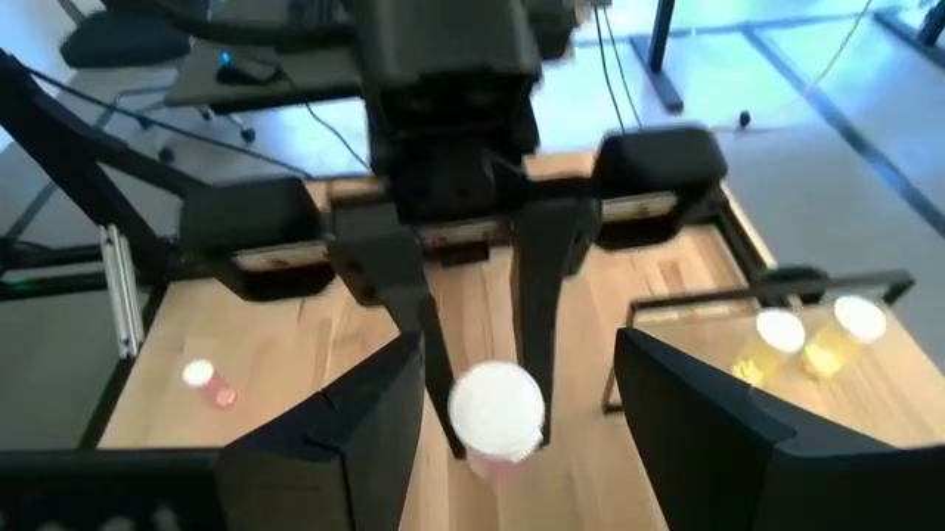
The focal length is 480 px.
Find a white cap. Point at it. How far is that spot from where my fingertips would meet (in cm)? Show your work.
Where the fingertips would meet: at (528, 347), depth ≈ 10.9 cm
White cap: at (496, 404), depth ≈ 12.8 cm
Ahead = object depth - fingertip depth = 12.8 - 10.9 = 1.9 cm
Right of the fingertips ≈ -0.7 cm
Down from the fingertips ≈ 1.9 cm
Total distance = sqrt(ahead^2 + right^2 + down^2) = sqrt(1.9^2 + (-0.7)^2 + 1.9^2) = 2.8 cm
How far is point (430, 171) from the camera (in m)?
0.161
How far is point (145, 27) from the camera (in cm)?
193.3
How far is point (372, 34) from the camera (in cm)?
13.5
